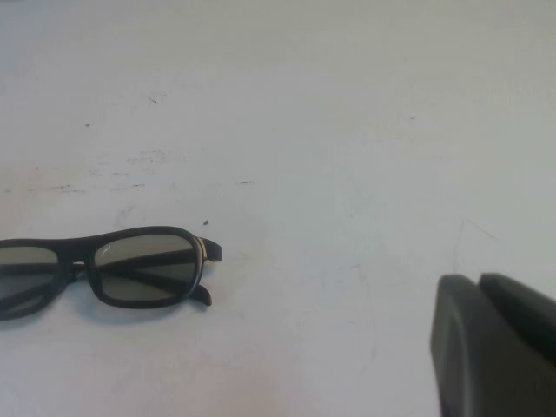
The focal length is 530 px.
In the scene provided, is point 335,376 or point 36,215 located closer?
point 335,376

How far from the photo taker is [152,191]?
0.392 metres

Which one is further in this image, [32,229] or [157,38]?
[157,38]

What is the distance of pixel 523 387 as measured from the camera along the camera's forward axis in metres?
0.070

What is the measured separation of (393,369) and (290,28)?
0.433 m

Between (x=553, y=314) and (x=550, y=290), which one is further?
(x=550, y=290)

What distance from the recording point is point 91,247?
0.320 meters

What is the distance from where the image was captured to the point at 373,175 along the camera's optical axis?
1.275ft

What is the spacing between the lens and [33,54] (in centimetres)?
58.4

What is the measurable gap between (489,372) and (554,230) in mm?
303

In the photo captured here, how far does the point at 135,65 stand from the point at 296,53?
0.165m

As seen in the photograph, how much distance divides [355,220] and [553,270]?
121mm

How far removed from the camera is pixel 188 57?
55.1 centimetres

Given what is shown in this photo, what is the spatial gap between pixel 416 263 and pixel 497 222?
0.066 m

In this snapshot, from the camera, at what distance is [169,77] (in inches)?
20.49

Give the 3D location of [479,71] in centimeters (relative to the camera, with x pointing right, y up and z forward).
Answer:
(18.6, 13.6, 48.7)

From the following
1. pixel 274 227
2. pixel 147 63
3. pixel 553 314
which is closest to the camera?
pixel 553 314

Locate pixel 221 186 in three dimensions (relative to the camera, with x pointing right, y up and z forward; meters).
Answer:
(-0.040, 0.025, 0.391)

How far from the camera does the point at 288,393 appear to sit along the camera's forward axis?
0.267 meters

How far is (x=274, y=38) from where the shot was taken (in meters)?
0.571

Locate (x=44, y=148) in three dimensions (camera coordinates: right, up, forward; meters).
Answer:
(-0.193, 0.060, 0.444)

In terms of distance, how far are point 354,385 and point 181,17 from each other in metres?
0.511

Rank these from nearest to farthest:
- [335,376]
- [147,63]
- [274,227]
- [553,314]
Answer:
[553,314]
[335,376]
[274,227]
[147,63]
